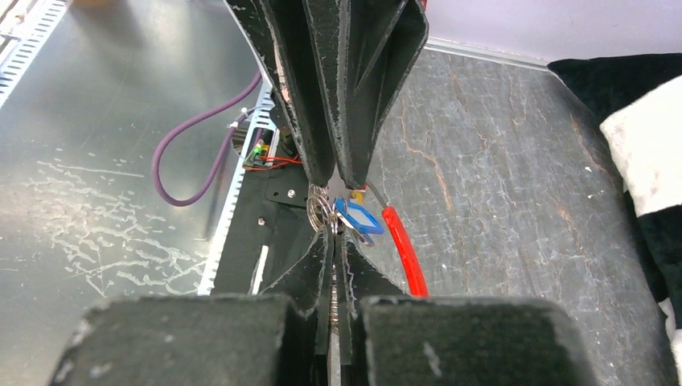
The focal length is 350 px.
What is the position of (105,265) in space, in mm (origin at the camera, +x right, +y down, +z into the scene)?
(-275, 84, 406)

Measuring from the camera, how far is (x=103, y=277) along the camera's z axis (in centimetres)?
40.1

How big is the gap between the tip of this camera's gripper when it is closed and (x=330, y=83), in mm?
62

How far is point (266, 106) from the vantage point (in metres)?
0.513

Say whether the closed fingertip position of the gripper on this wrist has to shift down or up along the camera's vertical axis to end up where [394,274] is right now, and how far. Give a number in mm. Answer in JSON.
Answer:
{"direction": "down", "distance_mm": 84}

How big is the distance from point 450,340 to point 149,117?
0.550 m

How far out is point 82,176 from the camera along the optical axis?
0.446 metres

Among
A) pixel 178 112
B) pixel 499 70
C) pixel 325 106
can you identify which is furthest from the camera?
pixel 499 70

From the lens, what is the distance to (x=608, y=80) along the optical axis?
489mm

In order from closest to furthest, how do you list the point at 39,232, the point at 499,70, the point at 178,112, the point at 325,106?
the point at 325,106 < the point at 39,232 < the point at 178,112 < the point at 499,70

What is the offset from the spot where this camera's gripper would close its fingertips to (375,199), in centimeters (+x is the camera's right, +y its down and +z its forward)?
(5.0, -1.0, 32.3)

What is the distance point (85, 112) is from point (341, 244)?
0.525 m

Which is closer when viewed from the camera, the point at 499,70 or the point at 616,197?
the point at 616,197

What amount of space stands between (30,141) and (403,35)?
53.4 cm

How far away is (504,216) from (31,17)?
2.536 feet

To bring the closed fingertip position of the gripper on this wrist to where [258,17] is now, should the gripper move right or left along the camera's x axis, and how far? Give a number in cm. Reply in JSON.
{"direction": "left", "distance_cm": 2.8}

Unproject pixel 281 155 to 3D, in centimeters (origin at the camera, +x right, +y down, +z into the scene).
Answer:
(-7.8, -5.3, 47.6)

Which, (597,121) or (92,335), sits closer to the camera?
(92,335)

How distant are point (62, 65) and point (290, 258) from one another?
0.449m

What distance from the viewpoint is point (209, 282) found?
1.344ft

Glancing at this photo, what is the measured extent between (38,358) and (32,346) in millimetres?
14

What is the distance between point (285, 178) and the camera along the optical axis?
0.464 meters

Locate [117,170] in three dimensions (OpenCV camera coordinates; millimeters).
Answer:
(-292, -31, 454)

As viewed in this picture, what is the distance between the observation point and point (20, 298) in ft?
1.262

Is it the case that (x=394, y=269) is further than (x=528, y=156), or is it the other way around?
(x=528, y=156)

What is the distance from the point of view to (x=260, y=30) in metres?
0.129

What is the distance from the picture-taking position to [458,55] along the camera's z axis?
1.947 feet
